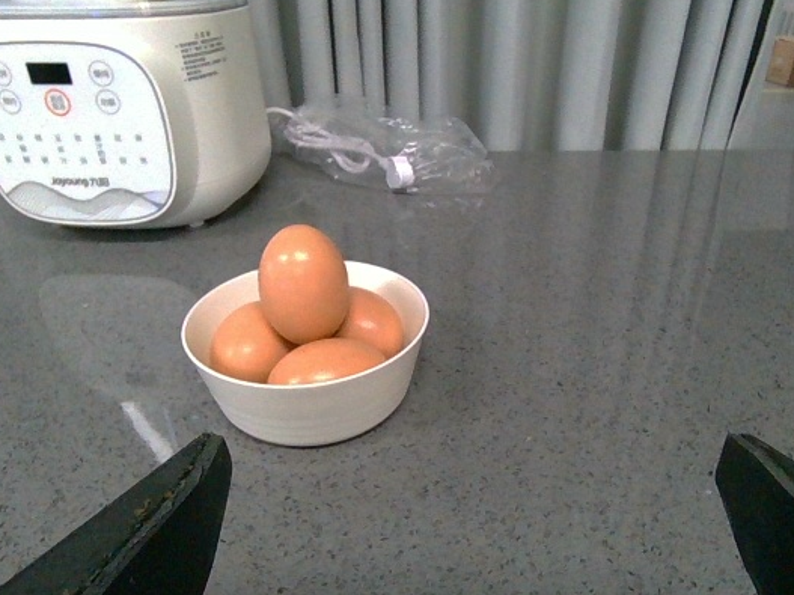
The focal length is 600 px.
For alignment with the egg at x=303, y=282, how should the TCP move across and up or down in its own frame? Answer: The alignment correction needed for the egg at x=303, y=282 in gripper coordinates is 5.8 centimetres to the left and 5.3 centimetres down.
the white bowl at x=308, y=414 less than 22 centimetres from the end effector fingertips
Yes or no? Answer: Yes.
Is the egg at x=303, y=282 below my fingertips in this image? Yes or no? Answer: No.
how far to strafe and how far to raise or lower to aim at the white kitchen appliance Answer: Slide 21.9 centimetres to the left and 0.4 centimetres up.
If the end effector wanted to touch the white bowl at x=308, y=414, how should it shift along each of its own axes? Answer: Measured from the fingertips in the end effector's frame, the white bowl at x=308, y=414 lies 5.3 centimetres to the left, 9.4 centimetres down and 12.4 centimetres forward.
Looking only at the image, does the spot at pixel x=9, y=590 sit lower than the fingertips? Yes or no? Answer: Yes.
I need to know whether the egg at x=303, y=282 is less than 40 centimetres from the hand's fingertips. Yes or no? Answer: Yes.
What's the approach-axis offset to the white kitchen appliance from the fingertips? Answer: Approx. 35.8 centimetres.
